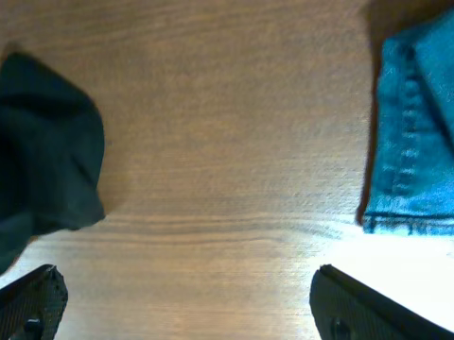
Along the approach vector, what's the offset from the TCP to the cloth at x=431, y=174?
A. 0.185m
B. 0.284m
C. 0.435m
D. 0.121m
=> D. 0.121m
Should you shift left or right to be lined up with the cloth at x=431, y=174?
A. right
B. left
=> A. right
